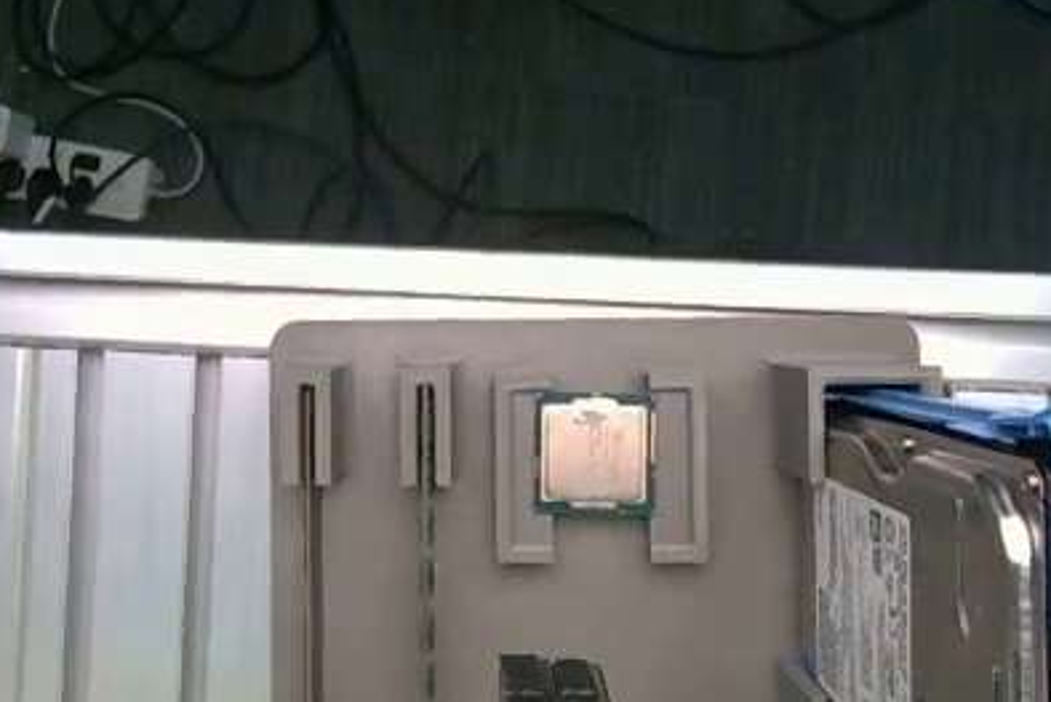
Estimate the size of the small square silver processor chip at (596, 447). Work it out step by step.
Physical size ≈ 3.7 cm
Opposite edges: (596, 393), (596, 513)
Size in pixels = 513 - 393 = 120 px
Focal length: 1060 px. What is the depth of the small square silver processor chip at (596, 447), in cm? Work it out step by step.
Depth = focal length · physical size / size in pixels = 1060 · 3.7 / 120 = 32.7 cm
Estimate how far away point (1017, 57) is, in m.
1.124
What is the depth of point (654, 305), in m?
0.342
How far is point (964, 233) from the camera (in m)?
1.126
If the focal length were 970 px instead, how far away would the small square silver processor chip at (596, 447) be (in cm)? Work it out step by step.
Depth = focal length · physical size / size in pixels = 970 · 3.7 / 120 = 29.9 cm
